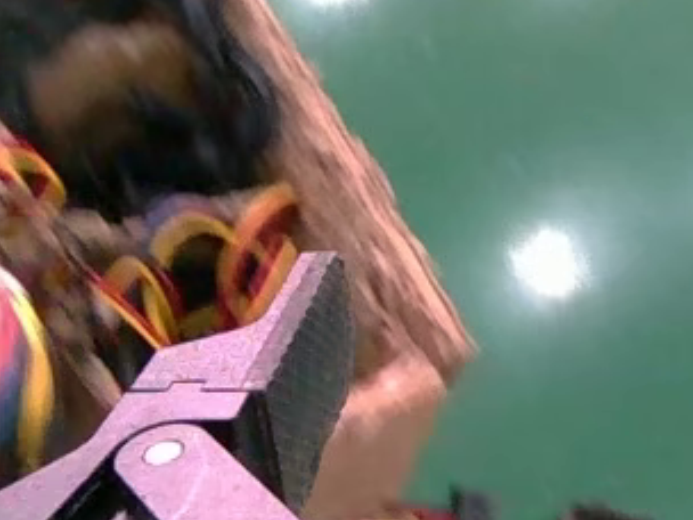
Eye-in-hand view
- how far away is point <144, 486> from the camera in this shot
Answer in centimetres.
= 10.2
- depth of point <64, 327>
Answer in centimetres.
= 33.6
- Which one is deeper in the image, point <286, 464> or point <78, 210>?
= point <78, 210>
